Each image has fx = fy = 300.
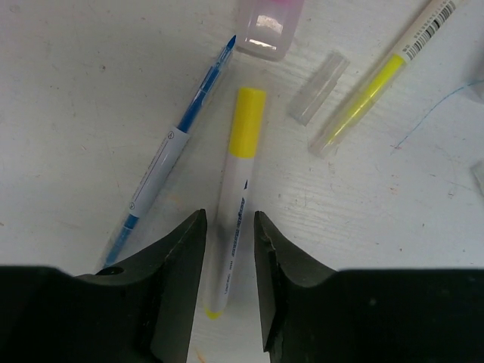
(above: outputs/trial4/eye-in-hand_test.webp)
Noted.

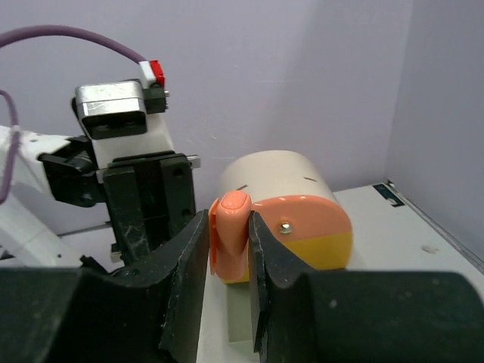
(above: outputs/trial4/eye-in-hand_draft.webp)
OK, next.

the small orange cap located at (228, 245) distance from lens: 0.139 m
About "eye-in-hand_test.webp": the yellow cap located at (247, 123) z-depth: 0.136 m
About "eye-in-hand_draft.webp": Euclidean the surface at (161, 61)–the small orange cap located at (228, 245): 0.614 m
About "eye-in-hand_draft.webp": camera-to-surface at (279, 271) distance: 0.077 m
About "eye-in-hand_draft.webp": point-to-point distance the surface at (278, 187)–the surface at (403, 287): 0.425 m
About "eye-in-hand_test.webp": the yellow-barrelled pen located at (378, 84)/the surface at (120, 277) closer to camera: the surface at (120, 277)
